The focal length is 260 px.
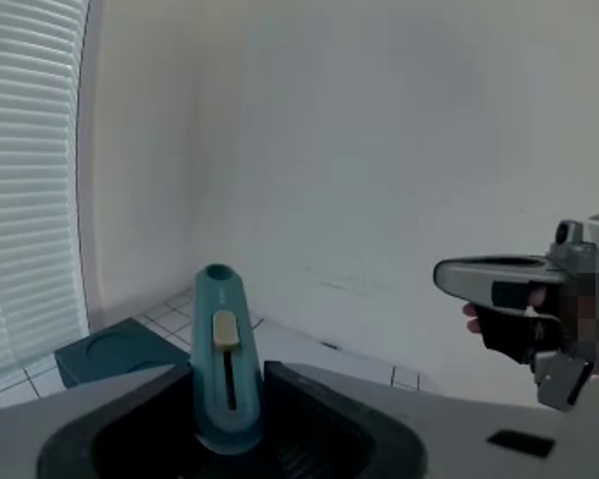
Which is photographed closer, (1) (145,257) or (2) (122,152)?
(2) (122,152)

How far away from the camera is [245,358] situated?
0.329ft

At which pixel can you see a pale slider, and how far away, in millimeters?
(224, 328), 106 millimeters

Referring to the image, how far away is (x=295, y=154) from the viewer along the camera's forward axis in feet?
1.669

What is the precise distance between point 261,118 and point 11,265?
532mm

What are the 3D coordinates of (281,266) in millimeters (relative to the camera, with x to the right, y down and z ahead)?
(-37, 57, 556)

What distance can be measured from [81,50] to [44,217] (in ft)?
0.955

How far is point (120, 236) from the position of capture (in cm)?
42.2

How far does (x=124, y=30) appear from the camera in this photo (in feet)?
1.101

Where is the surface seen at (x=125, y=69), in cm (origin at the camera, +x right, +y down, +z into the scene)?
(-29.4, -31.8, 36.2)

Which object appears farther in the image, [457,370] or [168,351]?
[457,370]

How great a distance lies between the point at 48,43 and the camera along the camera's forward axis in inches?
9.04

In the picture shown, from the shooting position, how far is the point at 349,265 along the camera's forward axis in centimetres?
50.8

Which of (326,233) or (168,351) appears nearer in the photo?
(168,351)

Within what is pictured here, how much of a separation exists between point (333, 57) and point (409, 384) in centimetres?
60.4

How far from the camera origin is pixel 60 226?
1.050ft

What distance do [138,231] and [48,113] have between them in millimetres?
275

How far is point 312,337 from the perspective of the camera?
550 millimetres
